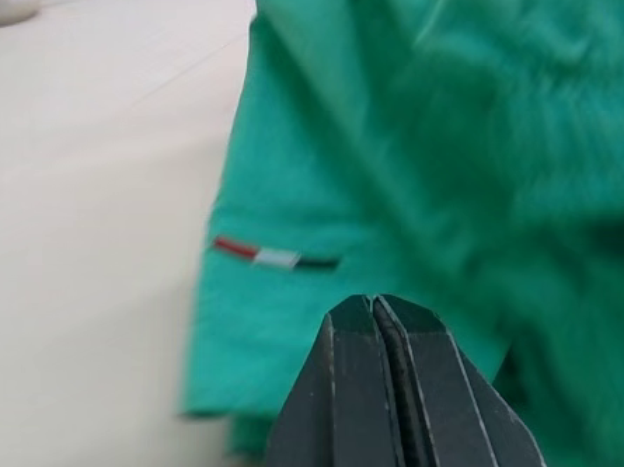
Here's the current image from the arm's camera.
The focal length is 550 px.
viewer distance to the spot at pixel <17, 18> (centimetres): 61.3
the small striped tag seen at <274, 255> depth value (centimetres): 13.6
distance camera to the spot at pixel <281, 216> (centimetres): 14.3
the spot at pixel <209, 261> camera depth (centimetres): 13.3
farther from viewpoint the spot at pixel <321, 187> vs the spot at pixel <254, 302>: spot at pixel <321, 187>
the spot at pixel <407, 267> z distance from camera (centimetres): 13.3
